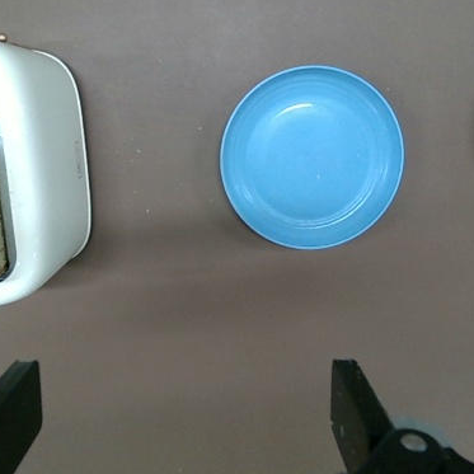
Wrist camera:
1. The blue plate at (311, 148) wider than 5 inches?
yes
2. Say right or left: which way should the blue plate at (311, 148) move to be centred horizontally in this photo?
left
